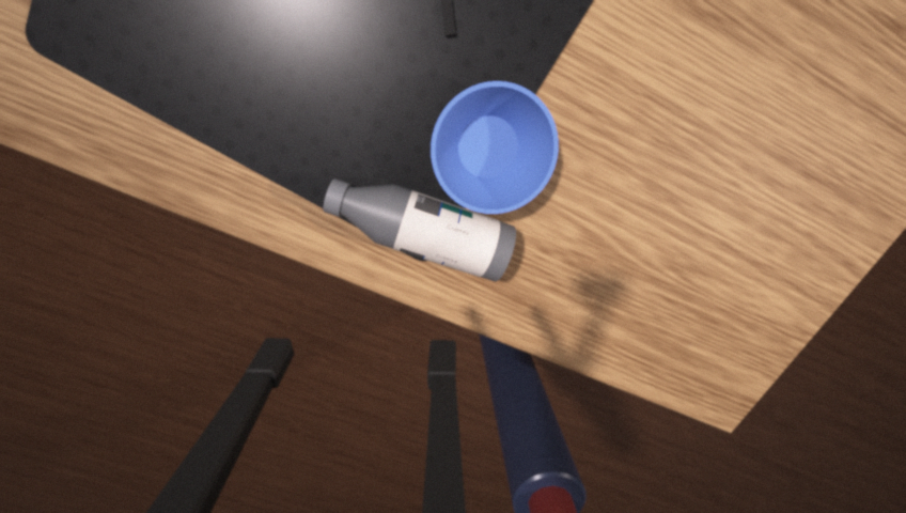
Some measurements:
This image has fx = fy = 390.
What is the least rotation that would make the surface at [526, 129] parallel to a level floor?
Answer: 61 degrees.
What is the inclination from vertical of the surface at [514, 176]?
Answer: 30 degrees.
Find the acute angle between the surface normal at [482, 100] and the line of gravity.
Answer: 63 degrees.
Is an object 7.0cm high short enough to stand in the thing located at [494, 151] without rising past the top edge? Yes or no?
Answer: No.
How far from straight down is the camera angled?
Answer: 19 degrees.
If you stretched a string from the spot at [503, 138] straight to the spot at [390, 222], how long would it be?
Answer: 12.7cm.
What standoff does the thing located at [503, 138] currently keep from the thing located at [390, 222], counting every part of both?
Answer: 0.7cm.
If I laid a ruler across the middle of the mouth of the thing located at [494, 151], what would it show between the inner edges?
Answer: 9.4cm.
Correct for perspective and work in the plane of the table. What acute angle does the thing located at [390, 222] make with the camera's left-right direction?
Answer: 20 degrees.
